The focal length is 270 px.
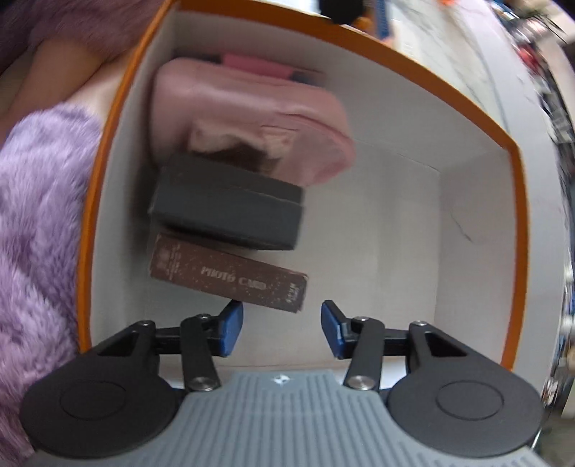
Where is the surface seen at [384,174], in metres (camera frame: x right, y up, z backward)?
(0.103, 0.069, -0.254)

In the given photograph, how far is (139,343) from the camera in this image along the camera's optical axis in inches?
2.76

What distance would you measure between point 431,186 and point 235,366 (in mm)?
279

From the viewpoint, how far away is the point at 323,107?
0.417ft

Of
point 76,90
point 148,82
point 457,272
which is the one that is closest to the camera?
point 148,82

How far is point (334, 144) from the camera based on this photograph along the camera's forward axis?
147 millimetres

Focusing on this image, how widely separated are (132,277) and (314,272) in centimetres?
14.3

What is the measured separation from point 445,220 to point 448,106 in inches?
6.02

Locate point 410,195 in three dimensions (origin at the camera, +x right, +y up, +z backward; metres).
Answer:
(0.138, 0.051, -0.265)

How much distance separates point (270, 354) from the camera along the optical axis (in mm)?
209

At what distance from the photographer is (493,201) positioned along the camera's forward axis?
0.211m

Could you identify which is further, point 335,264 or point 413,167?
point 413,167

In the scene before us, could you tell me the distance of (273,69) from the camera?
13.5cm

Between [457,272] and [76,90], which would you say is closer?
[76,90]

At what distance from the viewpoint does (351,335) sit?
0.094 metres

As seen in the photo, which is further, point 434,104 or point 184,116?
point 434,104

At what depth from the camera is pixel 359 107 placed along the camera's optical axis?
0.638 feet

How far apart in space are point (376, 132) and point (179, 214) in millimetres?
203

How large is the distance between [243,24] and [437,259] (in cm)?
29.3

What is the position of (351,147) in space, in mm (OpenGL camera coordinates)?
(42, 58, -153)

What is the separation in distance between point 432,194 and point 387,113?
0.129m

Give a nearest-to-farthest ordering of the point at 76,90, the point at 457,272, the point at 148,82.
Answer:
1. the point at 148,82
2. the point at 76,90
3. the point at 457,272

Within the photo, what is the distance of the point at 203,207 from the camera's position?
10.9 cm
